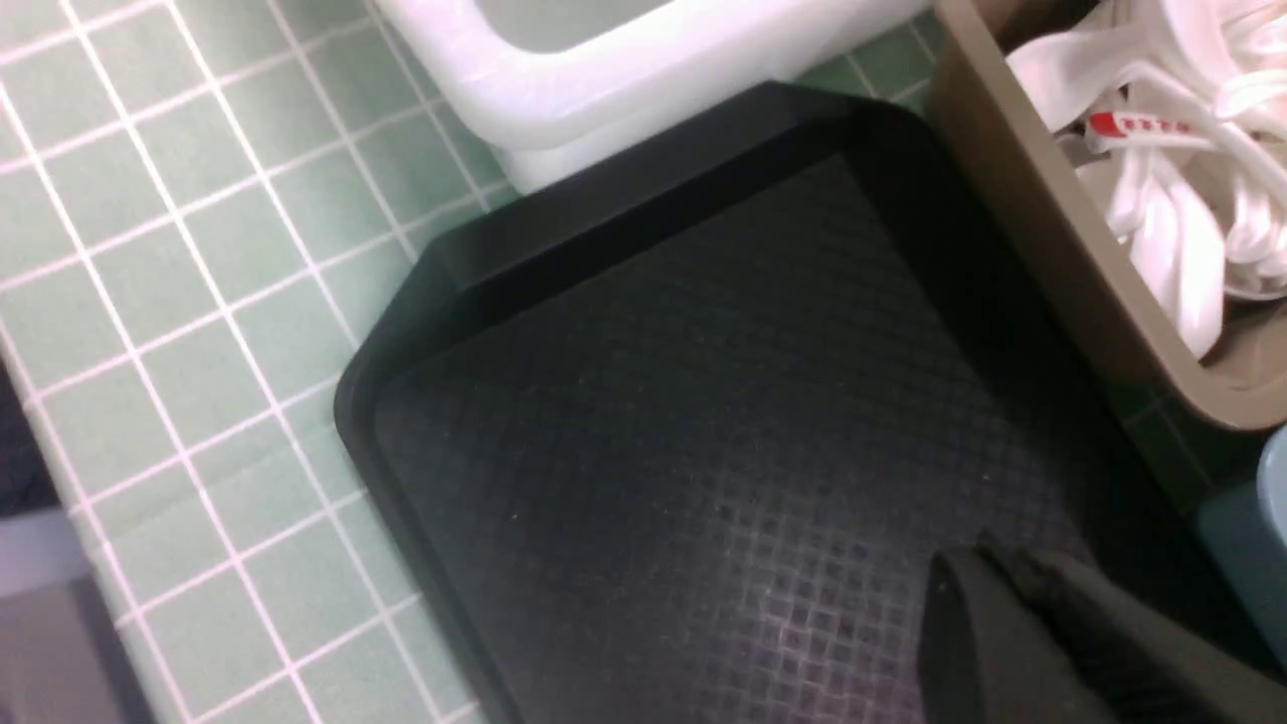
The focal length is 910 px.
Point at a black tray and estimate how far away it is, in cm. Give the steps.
Position in the image: (704, 402)
Endpoints: (452, 651), (1070, 341)
Size in the image = sqrt((1070 - 452)^2 + (651 - 341)^2) = 691 px
Actual size ≈ 30.6 cm
Distance from the camera = focal length * actual size / size in the image = 910 * 30.6 / 691 = 40.3 cm
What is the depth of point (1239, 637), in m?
0.41
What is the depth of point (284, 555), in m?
0.37
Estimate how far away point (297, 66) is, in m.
0.42
